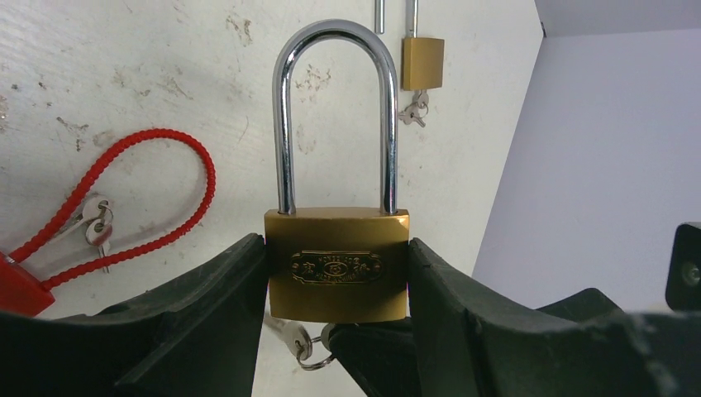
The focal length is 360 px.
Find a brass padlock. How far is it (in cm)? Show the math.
Position in the image: (334, 247)
Edge pixels: (277, 171), (397, 171)
Size in pixels = 397 − 277 = 120 px
Real size ≈ 4.5 cm
Depth = focal length × real size ÷ size in pixels = 360 × 4.5 ÷ 120 = 13.5 cm
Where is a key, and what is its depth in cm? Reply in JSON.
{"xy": [96, 206], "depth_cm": 18.4}
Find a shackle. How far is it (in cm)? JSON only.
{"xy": [327, 29], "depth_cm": 12.0}
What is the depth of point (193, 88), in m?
0.211
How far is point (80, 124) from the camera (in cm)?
17.3
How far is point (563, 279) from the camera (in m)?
0.642
